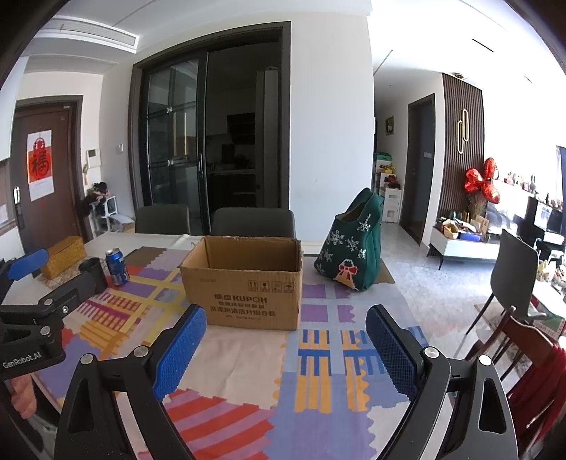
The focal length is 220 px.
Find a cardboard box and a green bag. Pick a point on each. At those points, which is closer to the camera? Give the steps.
Cardboard box: pixel (248, 283), depth: about 37.7 cm
Green bag: pixel (354, 244), depth: about 52.5 cm
Depths: 37.7 < 52.5
Closer to the camera: cardboard box
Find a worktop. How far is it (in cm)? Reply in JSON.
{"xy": [226, 357], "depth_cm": 35.9}
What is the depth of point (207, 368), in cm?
33.0
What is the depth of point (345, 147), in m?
1.38
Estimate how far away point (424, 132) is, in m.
2.48
